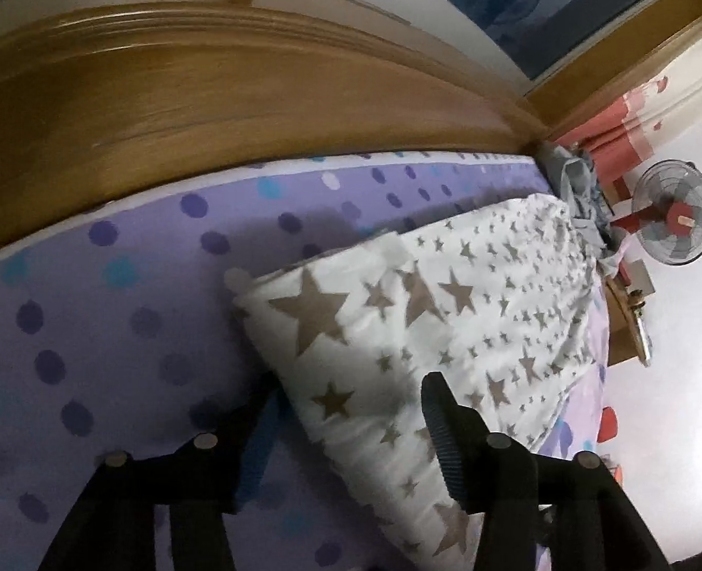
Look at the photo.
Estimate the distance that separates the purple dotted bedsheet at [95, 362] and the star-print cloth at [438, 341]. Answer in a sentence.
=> That's roughly 14.5 cm.
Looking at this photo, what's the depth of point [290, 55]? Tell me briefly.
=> 11.0 cm from the camera.
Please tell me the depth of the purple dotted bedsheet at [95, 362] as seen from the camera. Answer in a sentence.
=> That's 8.0 cm.
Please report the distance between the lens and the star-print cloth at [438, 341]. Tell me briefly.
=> Somewhere near 14.7 cm.
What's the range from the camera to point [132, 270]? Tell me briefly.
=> Looks like 9.9 cm.
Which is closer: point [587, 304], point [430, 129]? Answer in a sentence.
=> Point [430, 129] is nearer the lens.
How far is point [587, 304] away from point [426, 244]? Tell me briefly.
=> Straight line: 36.0 cm.
